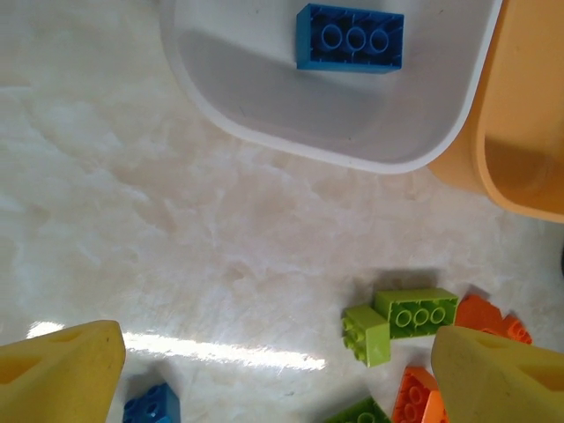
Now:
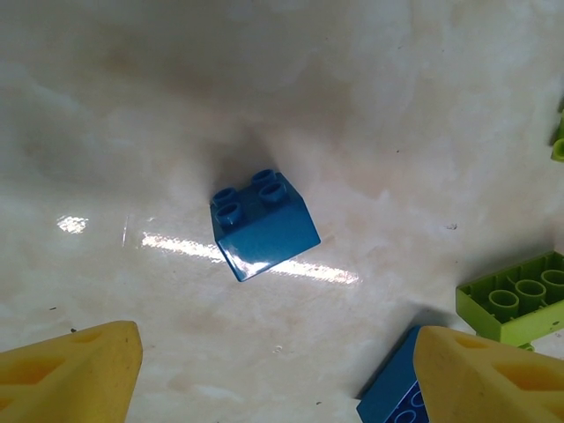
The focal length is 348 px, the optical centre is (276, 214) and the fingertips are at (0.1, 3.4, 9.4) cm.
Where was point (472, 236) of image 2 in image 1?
[306, 397]
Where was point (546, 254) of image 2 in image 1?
[367, 398]
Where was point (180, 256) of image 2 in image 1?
out of view
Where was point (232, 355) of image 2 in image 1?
out of view
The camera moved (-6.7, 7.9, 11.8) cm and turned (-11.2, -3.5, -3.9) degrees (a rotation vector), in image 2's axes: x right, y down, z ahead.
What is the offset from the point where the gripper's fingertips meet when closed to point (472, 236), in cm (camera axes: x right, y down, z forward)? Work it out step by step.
In image 1: (306, 397)
Lens distortion: small
Corrected for the turn = (306, 397) rotated by (11.2, 3.5, 3.9) degrees = (315, 320)
Disparity in x = 315 - 472 = -157 px
Pixels from centre = 315 - 276 = 39 px
Depth = (focal length · move right - pixels from centre · move ahead) / disparity = (348 · (-6.7) - 39 · 11.8) / (-157) = (-2331.6 - 460.2) / (-157) = -2791.8 / (-157) = 17.8 cm
Right of the camera ≈ 10.2 cm
Down from the camera ≈ 1.1 cm
From the fingertips = (right, down, depth) - fingertips = (10.2, 1.1, 17.8) - (0.1, 3.4, 9.4) = (10.1, -2.3, 8.4) cm
If I closed now, would that point be between the fingertips? no
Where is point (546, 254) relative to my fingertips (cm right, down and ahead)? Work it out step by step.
In image 1: (367, 398)
Lens distortion: small
Corrected for the turn = (367, 398) rotated by (11.2, 3.5, 3.9) degrees = (372, 326)
Disparity in x = 372 - 546 = -174 px
Pixels from centre = 372 - 276 = 96 px
Depth = (focal length · move right - pixels from centre · move ahead) / disparity = (348 · (-6.7) - 96 · 11.8) / (-174) = (-2331.6 - 1132.8) / (-174) = -3464.4 / (-174) = 19.9 cm
Right of the camera ≈ 15.7 cm
Down from the camera ≈ 2.3 cm
From the fingertips = (right, down, depth) - fingertips = (15.7, 2.3, 19.9) - (0.1, 3.4, 9.4) = (15.6, -1.1, 10.5) cm
If I closed now, would that point be between the fingertips? no
